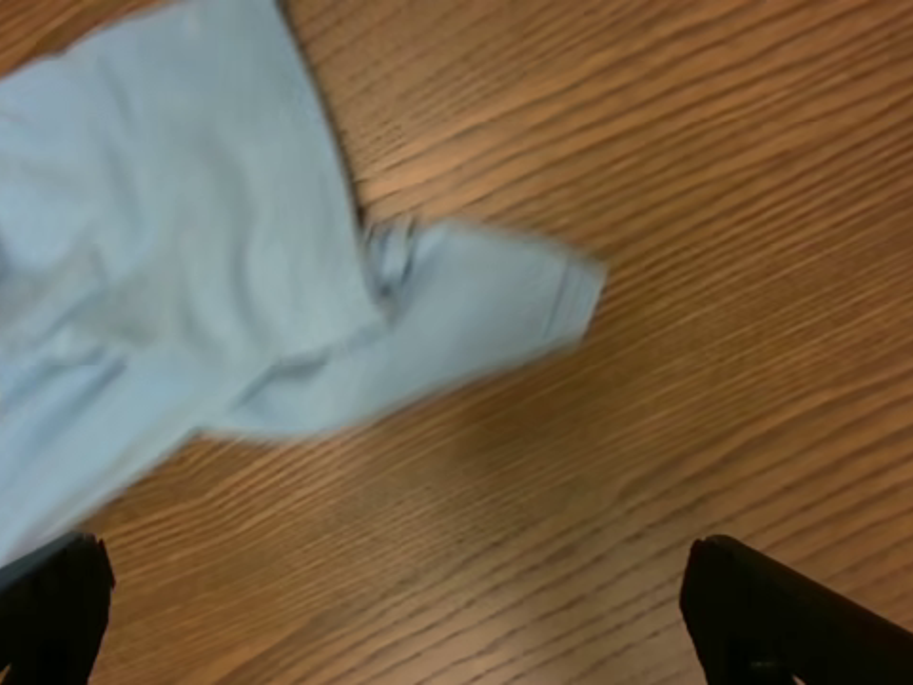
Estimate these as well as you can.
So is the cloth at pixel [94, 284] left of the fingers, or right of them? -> Left.
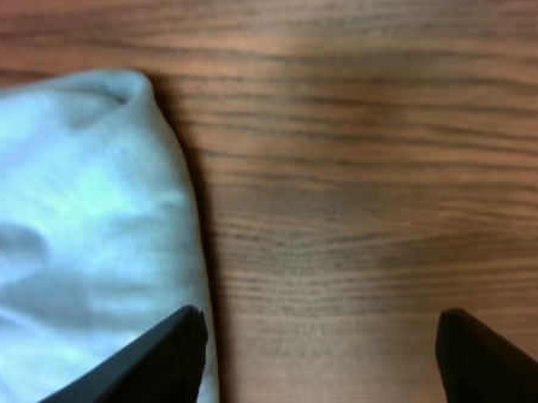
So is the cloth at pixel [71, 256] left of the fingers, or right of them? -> Left.
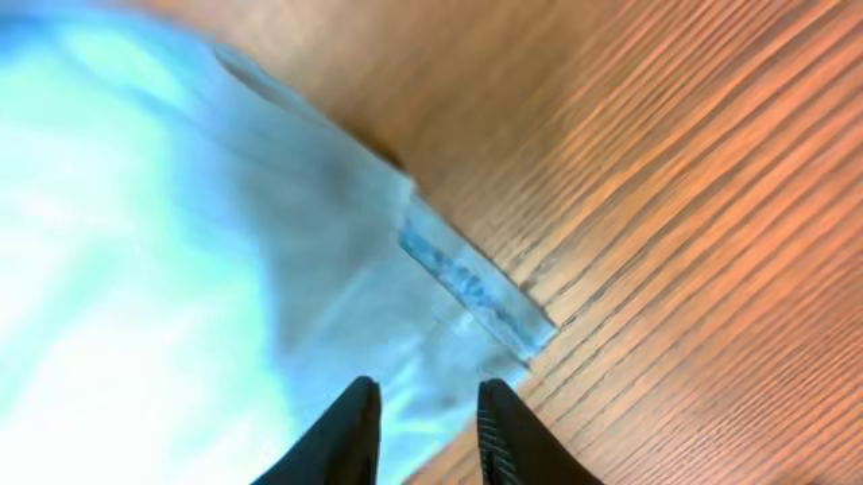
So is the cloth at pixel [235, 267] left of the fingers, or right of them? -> Left.
